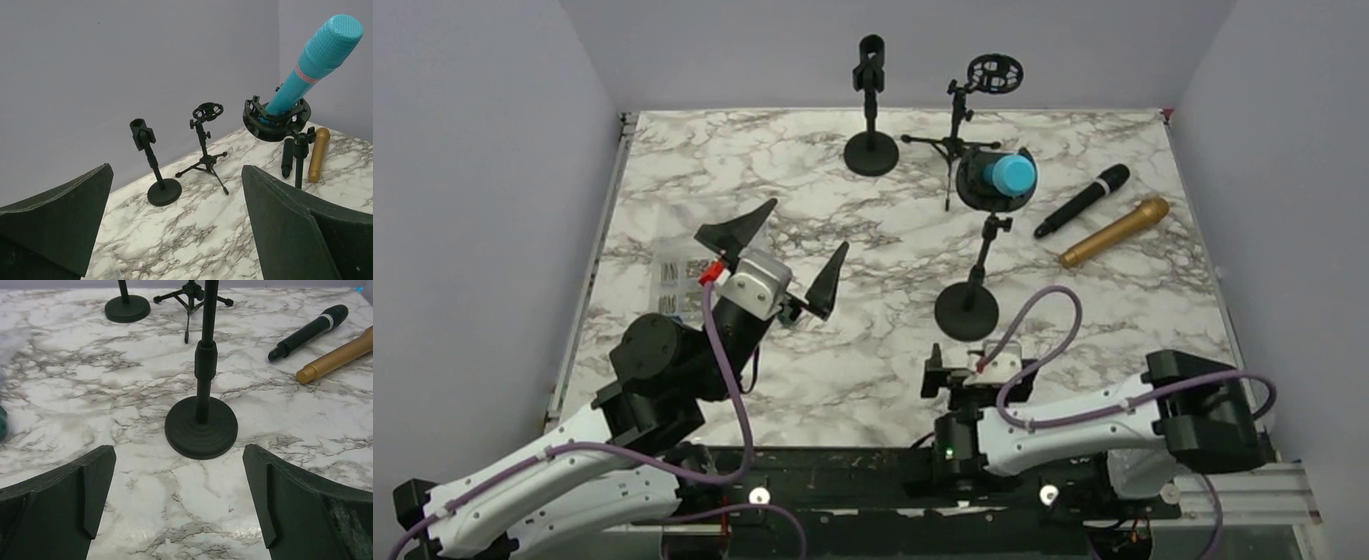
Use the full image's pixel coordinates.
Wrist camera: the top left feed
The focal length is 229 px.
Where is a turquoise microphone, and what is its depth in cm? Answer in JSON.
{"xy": [320, 55], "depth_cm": 24.5}
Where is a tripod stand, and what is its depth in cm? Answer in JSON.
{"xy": [207, 158], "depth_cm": 70.6}
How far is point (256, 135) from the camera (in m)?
0.38
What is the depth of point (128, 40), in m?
0.63
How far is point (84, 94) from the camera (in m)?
0.63
